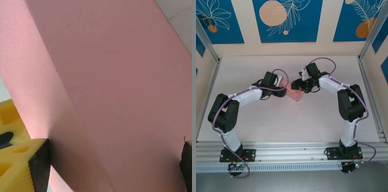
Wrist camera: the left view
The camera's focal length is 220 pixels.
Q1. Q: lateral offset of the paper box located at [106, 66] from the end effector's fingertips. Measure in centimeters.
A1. Left 0.6 cm.

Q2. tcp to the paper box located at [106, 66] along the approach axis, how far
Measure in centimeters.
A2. 2.0 cm.

